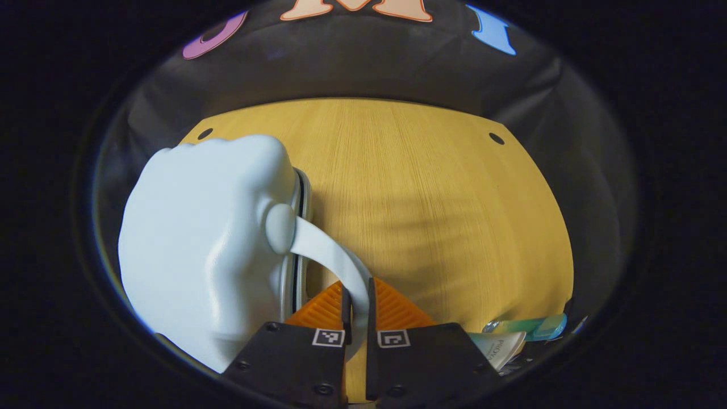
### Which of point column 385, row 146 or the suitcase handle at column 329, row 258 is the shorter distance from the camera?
the suitcase handle at column 329, row 258

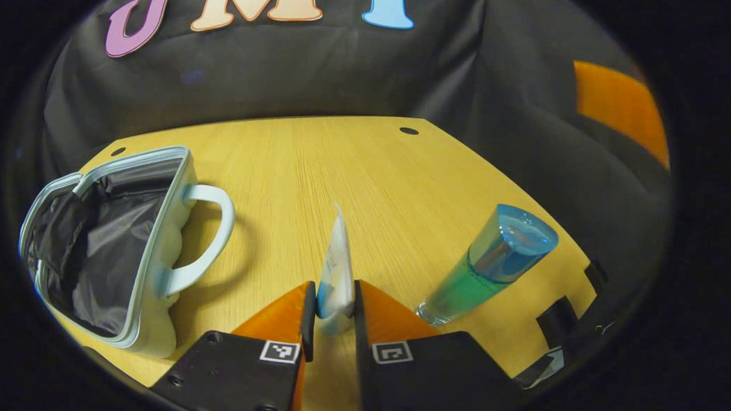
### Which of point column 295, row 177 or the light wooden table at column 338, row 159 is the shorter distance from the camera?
point column 295, row 177

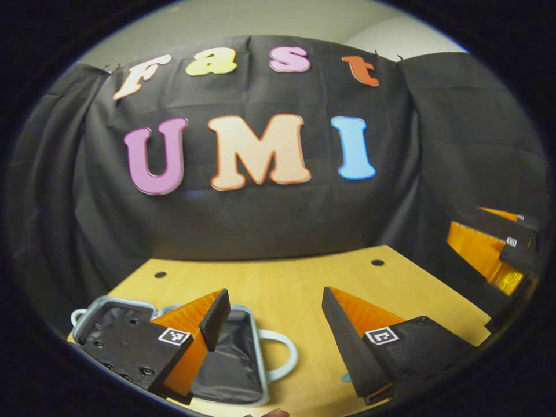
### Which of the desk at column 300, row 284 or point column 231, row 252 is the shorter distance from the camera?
the desk at column 300, row 284

